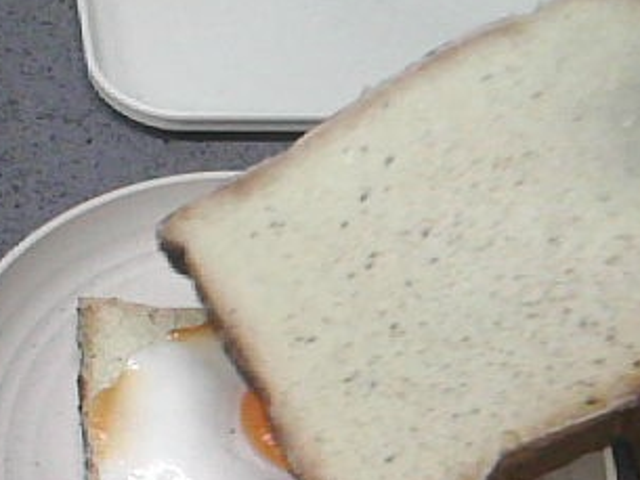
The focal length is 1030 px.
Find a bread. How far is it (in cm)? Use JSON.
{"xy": [468, 288], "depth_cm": 22.0}
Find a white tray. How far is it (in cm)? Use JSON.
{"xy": [221, 26], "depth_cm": 43.7}
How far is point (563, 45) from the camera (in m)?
0.244
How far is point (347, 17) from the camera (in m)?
0.457
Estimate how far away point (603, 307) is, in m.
0.214
